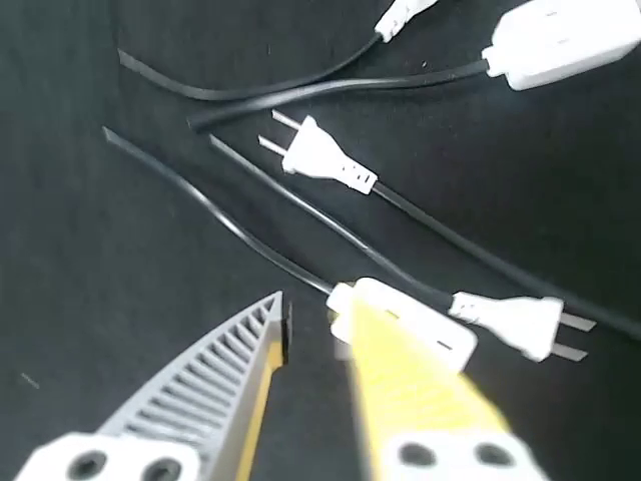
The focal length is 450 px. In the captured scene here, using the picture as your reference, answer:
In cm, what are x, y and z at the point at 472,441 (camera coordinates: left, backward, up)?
(-2.7, -7.5, -3.4)

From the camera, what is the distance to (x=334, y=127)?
0.681ft

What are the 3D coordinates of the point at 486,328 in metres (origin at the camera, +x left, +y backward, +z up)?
(-0.074, -0.193, -0.039)

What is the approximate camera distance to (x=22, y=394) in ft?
0.718

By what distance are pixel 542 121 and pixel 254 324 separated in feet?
0.519

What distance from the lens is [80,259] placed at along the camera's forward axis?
21.9 cm

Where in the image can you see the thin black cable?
[221,214]

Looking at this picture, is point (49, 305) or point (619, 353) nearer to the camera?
point (619, 353)

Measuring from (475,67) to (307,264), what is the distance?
0.372 feet

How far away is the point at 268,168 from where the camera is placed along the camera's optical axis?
21.0cm

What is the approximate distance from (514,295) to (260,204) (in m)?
0.117

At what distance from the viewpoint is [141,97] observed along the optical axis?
0.219 m

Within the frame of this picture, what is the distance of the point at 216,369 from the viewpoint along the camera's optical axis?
9.9 centimetres

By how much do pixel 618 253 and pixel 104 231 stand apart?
22.8 cm

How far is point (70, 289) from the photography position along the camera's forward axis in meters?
0.219

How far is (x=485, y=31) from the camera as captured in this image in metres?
0.203
